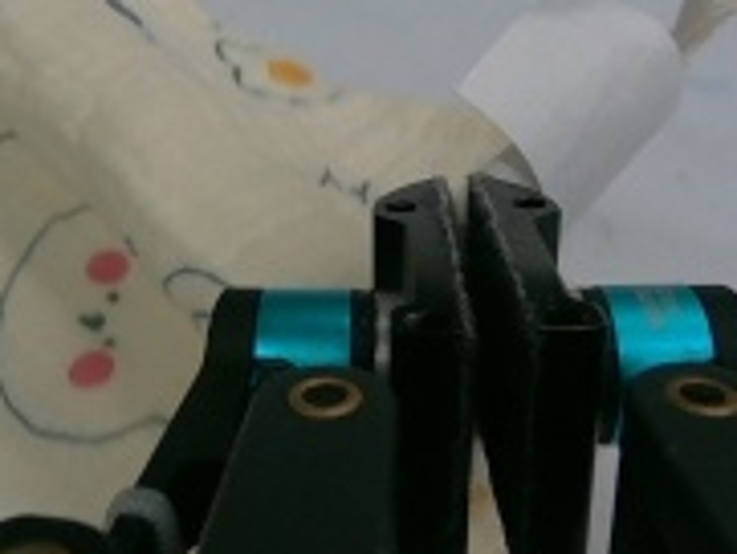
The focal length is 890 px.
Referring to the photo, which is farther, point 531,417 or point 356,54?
point 356,54

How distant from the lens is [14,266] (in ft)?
0.587

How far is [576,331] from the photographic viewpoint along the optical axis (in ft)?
0.250

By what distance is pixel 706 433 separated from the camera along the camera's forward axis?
0.065 metres

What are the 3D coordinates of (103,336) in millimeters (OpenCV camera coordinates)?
(-50, 11, 169)

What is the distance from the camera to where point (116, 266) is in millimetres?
177

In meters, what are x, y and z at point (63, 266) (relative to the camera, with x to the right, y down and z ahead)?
(-0.062, -0.002, 0.178)

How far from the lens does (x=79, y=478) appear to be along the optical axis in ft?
0.508

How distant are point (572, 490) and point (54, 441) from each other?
10.9 cm

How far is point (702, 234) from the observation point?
17.5 cm

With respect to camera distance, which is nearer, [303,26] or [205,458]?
[205,458]

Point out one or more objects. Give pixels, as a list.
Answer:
- cloth (10, 83)
- white sewn-in label (572, 103)

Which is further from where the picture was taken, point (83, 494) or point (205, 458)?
point (83, 494)

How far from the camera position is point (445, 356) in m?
0.078

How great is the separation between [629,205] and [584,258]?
16 millimetres

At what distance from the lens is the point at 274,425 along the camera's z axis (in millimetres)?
65

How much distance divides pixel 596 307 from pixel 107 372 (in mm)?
112
